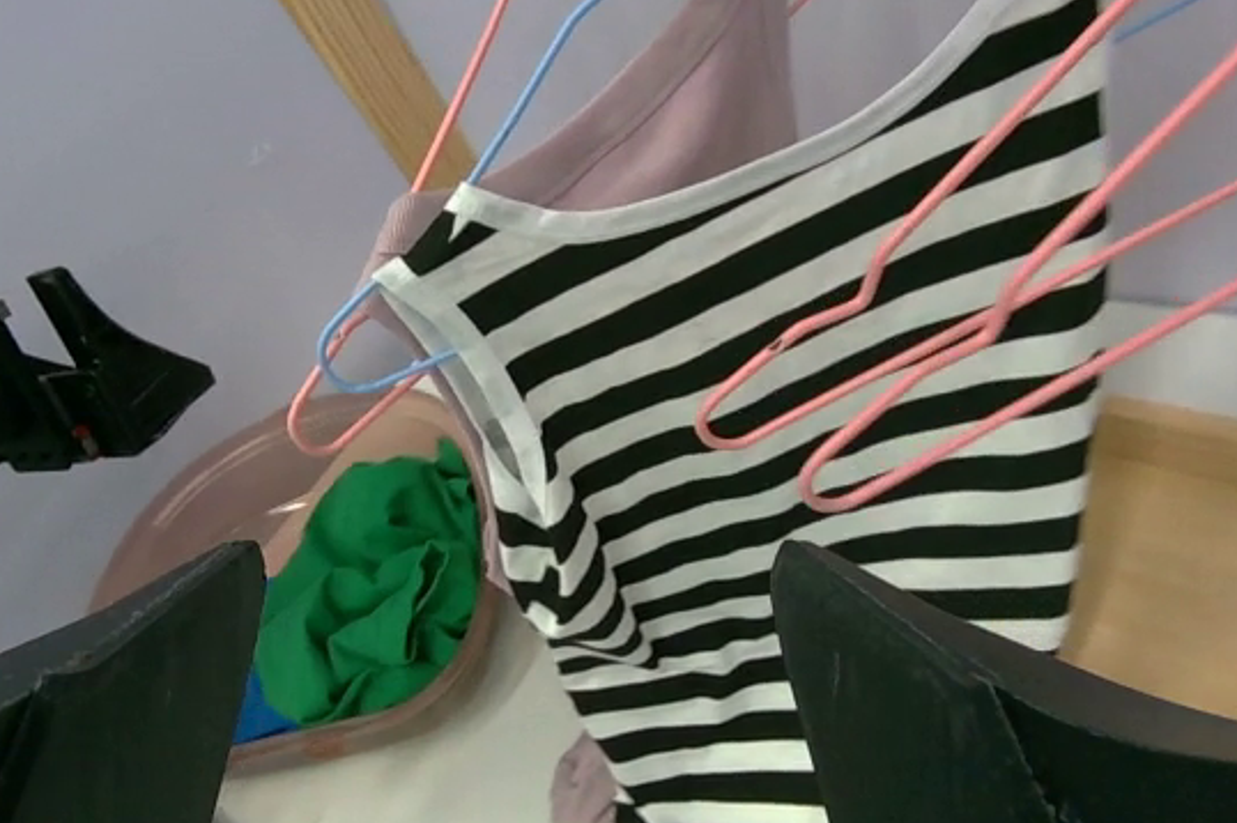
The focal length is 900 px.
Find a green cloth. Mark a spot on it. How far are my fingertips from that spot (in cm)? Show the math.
Where the fingertips would meet: at (516, 557), depth ≈ 14.9 cm
Green cloth: at (366, 612), depth ≈ 70.3 cm
Ahead = object depth − fingertip depth = 70.3 − 14.9 = 55.4 cm
Right of the fingertips ≈ -12.3 cm
Down from the fingertips ≈ 11.5 cm
Total distance = √(ahead² + right² + down²) = √(55.4² + (-12.3)² + 11.5²) = 57.9 cm
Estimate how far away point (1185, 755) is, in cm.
6.1
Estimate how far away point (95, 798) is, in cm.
9.1
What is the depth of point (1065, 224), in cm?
37.1
